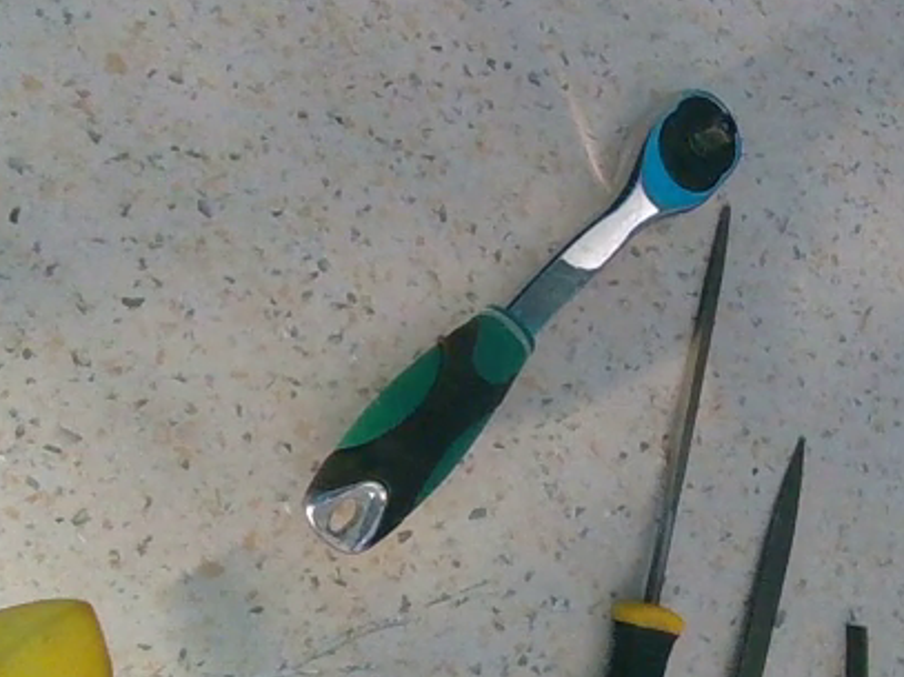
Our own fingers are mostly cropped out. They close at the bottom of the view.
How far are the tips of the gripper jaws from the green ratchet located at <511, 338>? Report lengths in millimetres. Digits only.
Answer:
113
